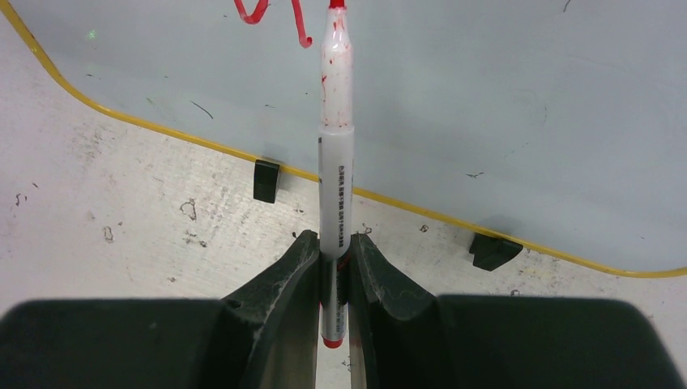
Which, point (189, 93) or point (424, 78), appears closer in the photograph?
point (424, 78)

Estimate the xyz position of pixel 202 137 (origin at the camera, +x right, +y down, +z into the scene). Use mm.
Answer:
(-79, -32, 199)

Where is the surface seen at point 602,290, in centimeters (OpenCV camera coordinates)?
(17.8, 6.6, 23.7)

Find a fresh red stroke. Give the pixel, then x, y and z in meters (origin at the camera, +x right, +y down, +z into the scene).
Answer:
(300,26), at (-0.013, -0.056, 0.118)

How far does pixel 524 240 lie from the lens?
0.203 meters

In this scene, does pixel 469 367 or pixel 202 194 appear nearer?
pixel 469 367

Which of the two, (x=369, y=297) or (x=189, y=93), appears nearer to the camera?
(x=369, y=297)

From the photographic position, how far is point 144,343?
29 millimetres

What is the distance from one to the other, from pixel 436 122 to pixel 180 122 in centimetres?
13.9

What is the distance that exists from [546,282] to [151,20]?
0.269 metres

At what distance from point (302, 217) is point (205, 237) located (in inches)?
2.62

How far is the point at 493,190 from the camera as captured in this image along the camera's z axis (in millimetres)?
169

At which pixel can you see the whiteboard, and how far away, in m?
(486, 97), 0.126 m

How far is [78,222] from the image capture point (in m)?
0.233

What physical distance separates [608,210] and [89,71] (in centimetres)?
26.9

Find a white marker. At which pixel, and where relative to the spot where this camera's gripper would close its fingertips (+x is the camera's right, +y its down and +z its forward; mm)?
(336,162), offset (2, -27, -50)

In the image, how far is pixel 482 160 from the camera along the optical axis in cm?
15.4

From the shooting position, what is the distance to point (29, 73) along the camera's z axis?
0.710 feet

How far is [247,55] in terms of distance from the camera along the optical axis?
137 mm

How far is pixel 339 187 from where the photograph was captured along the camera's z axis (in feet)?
0.342
